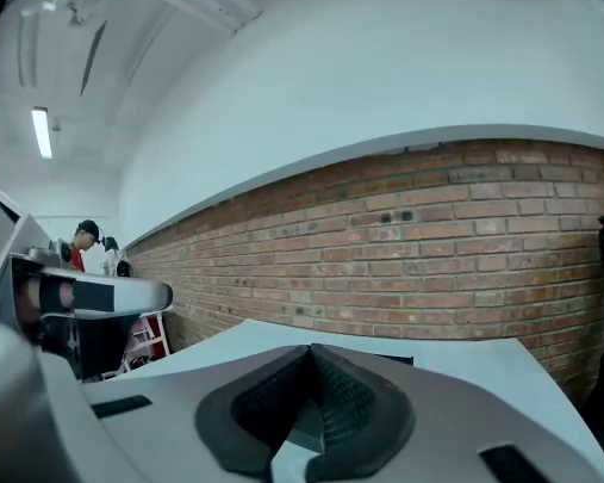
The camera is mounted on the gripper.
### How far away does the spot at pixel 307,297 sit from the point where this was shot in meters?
0.723 meters.

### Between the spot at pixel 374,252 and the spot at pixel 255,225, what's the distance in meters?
0.565 meters.

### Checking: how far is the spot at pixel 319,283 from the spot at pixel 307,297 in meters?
0.086 meters.

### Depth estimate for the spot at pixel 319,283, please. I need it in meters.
0.698 meters.

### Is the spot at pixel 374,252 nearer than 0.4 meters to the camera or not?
No.

